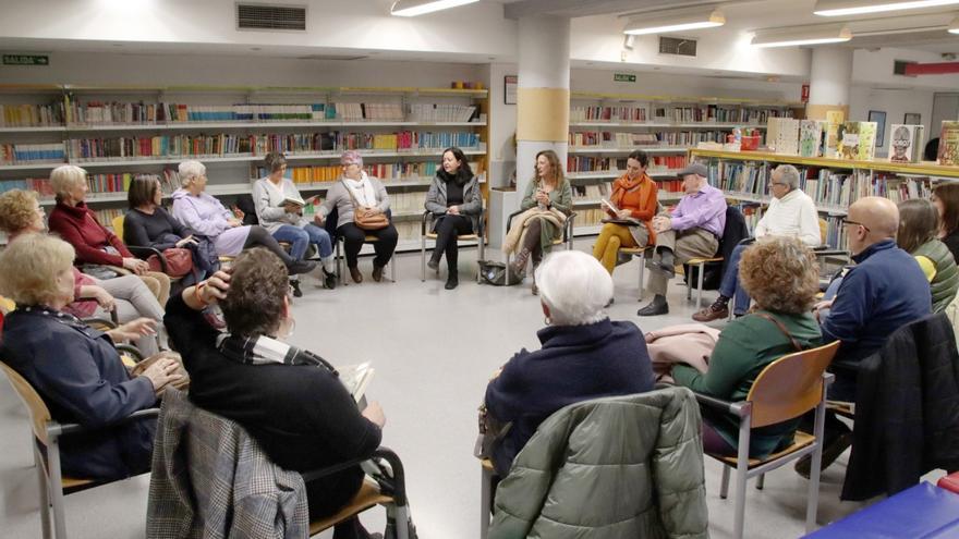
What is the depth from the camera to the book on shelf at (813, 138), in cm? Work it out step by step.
Edge pixels: (812, 120), (812, 157)
True span parallel to the image plane ≈ 33.1 cm
Span in the image = 157 − 120 = 37 px
Focal length ≈ 750 px
Depth = focal length × true span / span in the image = 750 × 33.1 / 37 = 670.9 cm
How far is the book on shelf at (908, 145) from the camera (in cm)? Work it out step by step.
Edge pixels: (906, 124), (906, 162)
True span parallel to the image plane ≈ 31.0 cm
Span in the image = 162 − 124 = 38 px
Depth = focal length × true span / span in the image = 750 × 31.0 / 38 = 611.8 cm
